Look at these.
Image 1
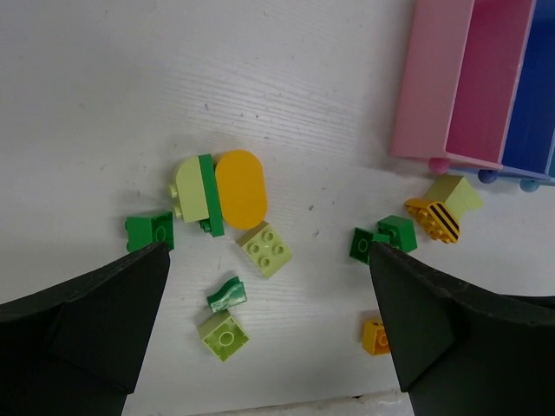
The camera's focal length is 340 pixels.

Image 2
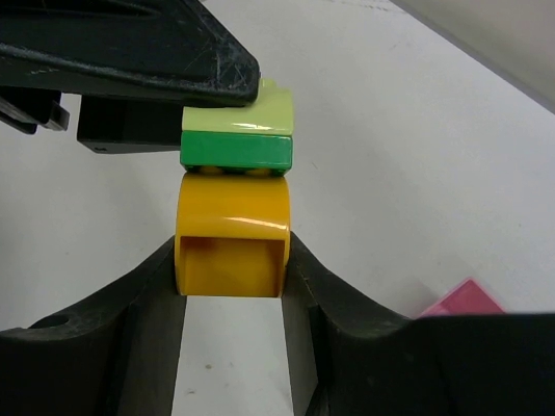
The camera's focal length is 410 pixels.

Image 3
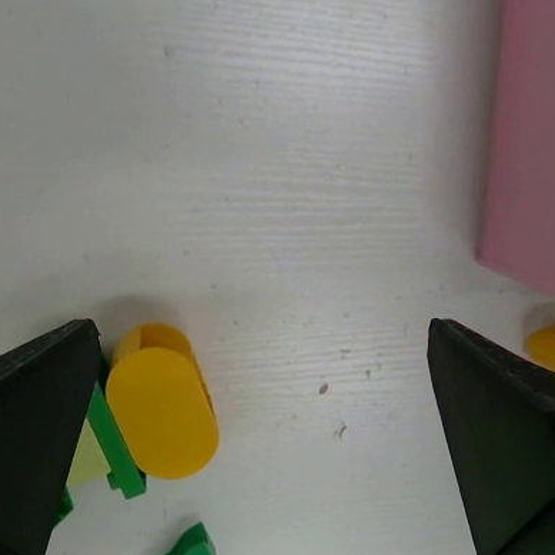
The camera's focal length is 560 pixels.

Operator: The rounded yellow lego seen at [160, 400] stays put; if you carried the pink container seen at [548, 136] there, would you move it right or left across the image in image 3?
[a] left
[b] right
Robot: a
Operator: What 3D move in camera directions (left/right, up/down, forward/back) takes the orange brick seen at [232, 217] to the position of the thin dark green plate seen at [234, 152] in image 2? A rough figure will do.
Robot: Right: 0 cm; up: 2 cm; forward: 0 cm.
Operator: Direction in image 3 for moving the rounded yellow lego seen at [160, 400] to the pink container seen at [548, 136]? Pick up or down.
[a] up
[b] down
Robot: a
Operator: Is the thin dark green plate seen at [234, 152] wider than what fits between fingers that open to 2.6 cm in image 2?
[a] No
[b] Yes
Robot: a
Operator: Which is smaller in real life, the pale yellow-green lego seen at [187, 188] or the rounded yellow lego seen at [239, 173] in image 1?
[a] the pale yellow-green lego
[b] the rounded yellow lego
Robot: a
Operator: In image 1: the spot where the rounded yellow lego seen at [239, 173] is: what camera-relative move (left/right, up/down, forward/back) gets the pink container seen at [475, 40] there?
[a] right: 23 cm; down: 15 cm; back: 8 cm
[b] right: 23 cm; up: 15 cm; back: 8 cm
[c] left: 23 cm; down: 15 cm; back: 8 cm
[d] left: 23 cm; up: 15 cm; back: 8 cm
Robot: c
